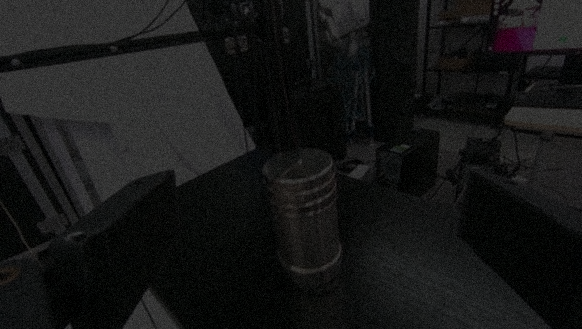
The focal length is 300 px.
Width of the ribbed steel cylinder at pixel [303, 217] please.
0.036 metres

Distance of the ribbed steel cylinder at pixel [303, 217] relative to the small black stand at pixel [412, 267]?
0.087 metres

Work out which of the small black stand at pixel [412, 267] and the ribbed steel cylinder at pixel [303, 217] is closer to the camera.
The ribbed steel cylinder

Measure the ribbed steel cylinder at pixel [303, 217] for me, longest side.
0.089 metres

